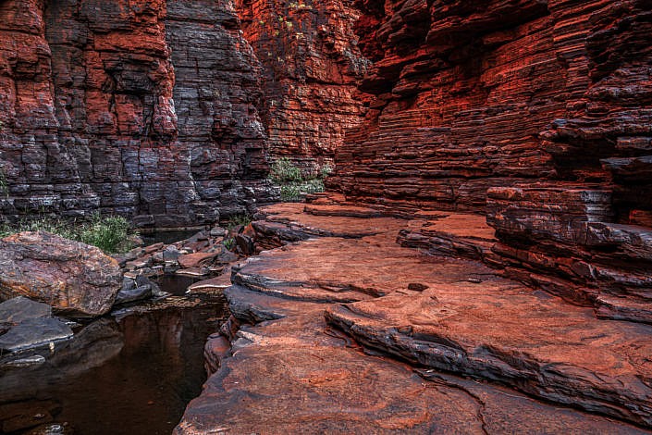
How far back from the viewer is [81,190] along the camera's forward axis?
60.2ft

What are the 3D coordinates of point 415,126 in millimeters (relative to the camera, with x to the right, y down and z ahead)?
(2551, -2590, 12688)

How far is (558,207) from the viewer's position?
4.17 meters

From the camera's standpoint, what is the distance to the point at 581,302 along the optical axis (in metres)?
3.80

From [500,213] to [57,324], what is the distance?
7.32 meters

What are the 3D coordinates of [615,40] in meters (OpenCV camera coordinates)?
(2.77, -1.69, 4.27)

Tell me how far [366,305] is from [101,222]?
55.0 ft

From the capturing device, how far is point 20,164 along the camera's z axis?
1678 centimetres

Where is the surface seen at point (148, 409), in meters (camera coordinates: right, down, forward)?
(-2.07, 2.24, 5.21)

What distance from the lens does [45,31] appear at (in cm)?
1819

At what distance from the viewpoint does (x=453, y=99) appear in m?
12.1

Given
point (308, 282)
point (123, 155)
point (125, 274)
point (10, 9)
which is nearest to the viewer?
point (308, 282)

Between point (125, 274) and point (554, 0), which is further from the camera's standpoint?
point (125, 274)

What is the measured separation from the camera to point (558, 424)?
2301 mm

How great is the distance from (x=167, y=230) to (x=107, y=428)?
16418 millimetres

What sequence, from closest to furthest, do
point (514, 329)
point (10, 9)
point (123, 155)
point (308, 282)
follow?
1. point (514, 329)
2. point (308, 282)
3. point (10, 9)
4. point (123, 155)

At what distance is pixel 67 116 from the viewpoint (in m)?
18.3

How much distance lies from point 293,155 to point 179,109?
11634 millimetres

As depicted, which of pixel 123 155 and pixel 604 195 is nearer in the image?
pixel 604 195

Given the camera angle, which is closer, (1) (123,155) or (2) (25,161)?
(2) (25,161)

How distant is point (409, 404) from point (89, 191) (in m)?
19.7

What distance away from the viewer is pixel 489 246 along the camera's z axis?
5727 mm

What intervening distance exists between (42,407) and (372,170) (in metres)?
9.53
